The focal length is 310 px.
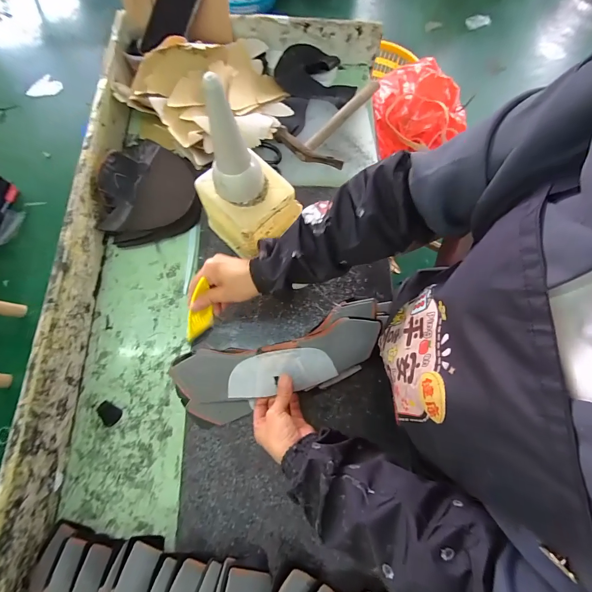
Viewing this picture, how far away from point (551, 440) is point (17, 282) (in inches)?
66.93

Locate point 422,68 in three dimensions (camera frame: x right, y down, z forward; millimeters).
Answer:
(307, -552, 744)

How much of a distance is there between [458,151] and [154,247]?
50.0 centimetres

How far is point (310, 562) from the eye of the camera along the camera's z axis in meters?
0.414

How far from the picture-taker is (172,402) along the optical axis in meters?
0.498

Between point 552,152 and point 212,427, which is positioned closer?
point 552,152

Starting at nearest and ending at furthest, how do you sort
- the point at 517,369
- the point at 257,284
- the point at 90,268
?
1. the point at 517,369
2. the point at 257,284
3. the point at 90,268

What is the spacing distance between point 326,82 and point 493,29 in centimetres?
204.2

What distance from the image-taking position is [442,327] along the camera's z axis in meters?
0.279

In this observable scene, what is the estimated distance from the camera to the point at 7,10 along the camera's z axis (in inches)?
63.39

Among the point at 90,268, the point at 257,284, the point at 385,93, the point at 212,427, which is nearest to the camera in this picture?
the point at 257,284

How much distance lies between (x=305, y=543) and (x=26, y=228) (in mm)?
1632

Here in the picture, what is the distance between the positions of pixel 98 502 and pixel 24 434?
15.3 cm

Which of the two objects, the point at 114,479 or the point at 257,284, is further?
the point at 114,479

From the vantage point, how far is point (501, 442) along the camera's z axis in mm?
194

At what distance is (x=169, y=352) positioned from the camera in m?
0.518

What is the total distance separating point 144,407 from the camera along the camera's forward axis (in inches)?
19.39

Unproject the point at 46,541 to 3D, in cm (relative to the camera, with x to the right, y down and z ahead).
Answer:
(-35.0, 34.4, 43.0)

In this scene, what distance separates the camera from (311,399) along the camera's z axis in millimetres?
473

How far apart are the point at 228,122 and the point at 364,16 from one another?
2.200 metres

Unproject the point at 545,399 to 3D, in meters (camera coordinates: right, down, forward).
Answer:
(0.142, 0.059, 0.174)

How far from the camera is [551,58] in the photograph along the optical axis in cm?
188.1
